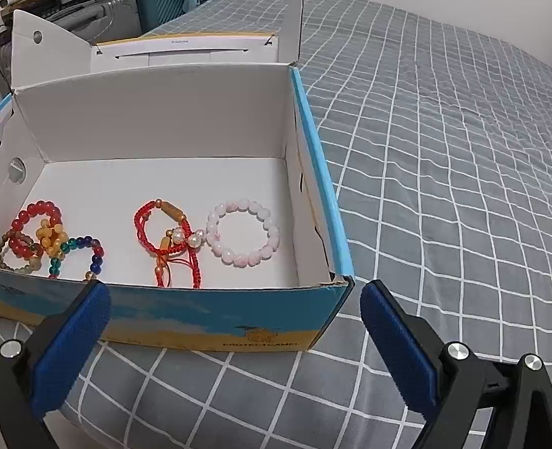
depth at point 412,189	34.5 centimeters
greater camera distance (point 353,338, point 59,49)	Point 59,49
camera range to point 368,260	27.8 centimeters
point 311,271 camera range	21.2 centimeters
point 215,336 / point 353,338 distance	11.1 centimeters
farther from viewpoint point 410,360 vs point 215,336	Point 215,336
